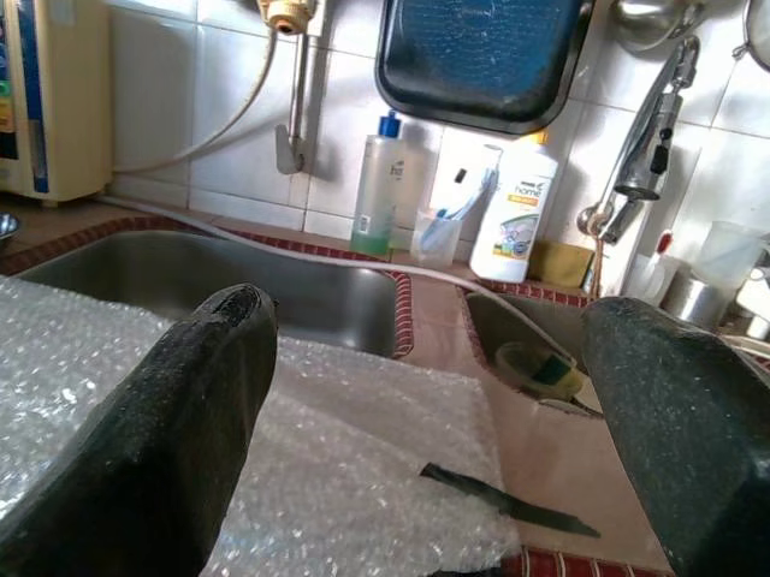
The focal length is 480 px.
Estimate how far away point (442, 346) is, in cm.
49.7
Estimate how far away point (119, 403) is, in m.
0.061
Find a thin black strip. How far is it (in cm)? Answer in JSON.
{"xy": [505, 500], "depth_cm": 29.2}
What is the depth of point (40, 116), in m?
0.589
